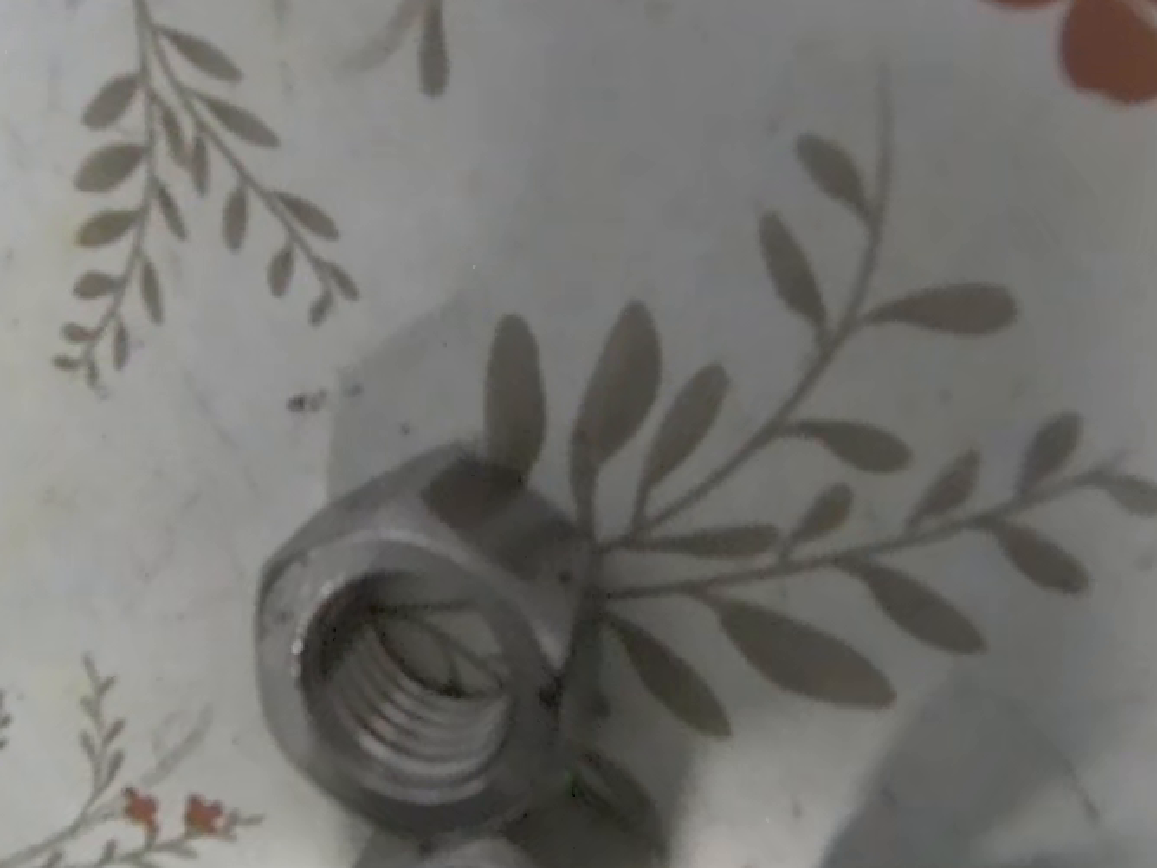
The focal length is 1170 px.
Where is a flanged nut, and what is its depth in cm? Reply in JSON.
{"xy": [430, 692], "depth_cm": 9.4}
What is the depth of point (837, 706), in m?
0.089
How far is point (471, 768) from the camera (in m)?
0.089
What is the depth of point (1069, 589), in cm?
8.3
